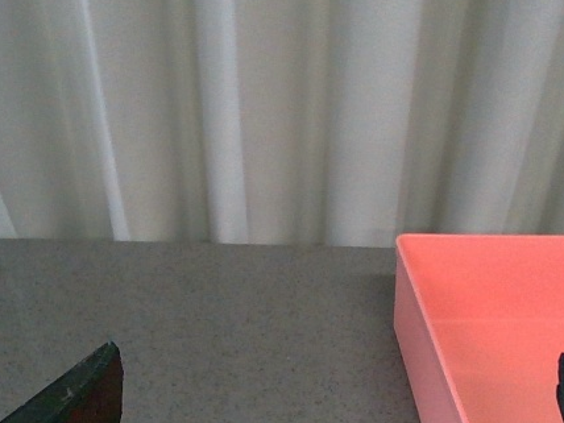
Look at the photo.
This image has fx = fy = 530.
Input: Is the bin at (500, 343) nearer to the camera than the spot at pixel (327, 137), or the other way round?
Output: bin at (500, 343)
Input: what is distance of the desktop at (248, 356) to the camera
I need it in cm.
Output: 51.0
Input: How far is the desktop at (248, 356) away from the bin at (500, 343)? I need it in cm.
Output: 25.8
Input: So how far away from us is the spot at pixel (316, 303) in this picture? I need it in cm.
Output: 58.8
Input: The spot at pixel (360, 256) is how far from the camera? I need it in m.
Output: 0.679
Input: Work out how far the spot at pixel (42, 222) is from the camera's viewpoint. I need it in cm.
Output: 72.7
